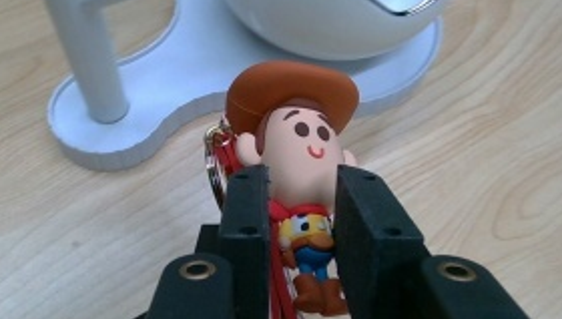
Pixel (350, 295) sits 9 centimeters from the camera.
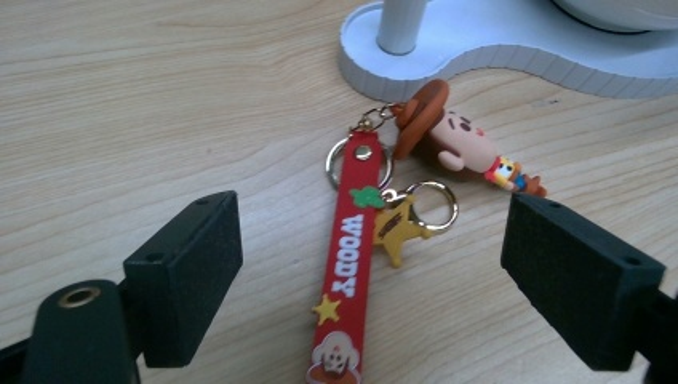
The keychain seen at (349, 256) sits 13 centimeters from the camera.
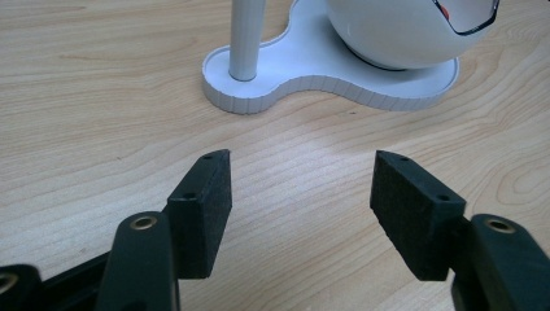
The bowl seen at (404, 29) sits 18 centimeters from the camera.
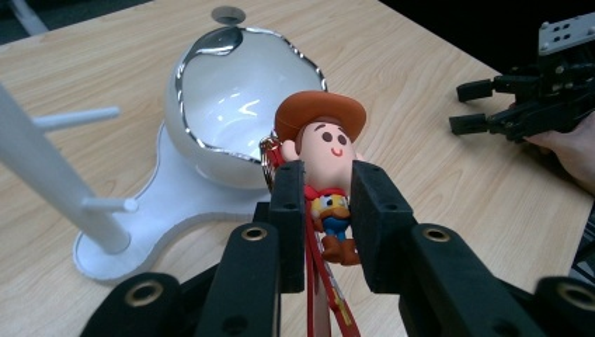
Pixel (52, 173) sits 15 centimeters from the camera.
